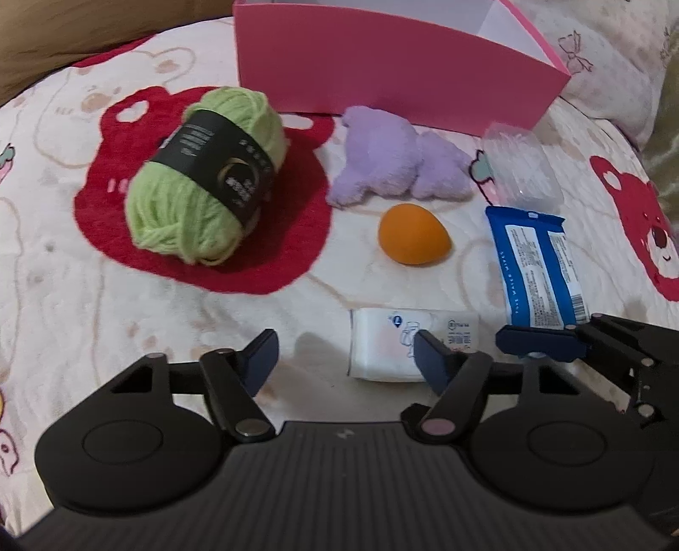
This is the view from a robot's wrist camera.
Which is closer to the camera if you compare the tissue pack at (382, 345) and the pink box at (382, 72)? the tissue pack
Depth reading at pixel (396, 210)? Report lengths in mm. 191 millimeters
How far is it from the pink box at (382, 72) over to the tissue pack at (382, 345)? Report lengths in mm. 193 millimeters
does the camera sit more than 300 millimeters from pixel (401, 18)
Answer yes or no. no
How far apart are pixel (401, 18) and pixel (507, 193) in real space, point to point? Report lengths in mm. 154 millimeters
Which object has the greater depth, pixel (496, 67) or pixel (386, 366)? pixel (496, 67)
